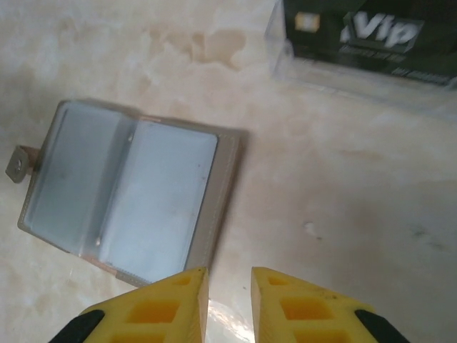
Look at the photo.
### Relative position in the image: is the card holder at <129, 196> right or left of the dark credit card?
left

### Hey, quick question: would the card holder at <129, 196> be too wide for the gripper if the fingers open to 5 cm?
yes

### Picture-wise, is the dark credit card up or down from the card holder at <129, 196>?
up

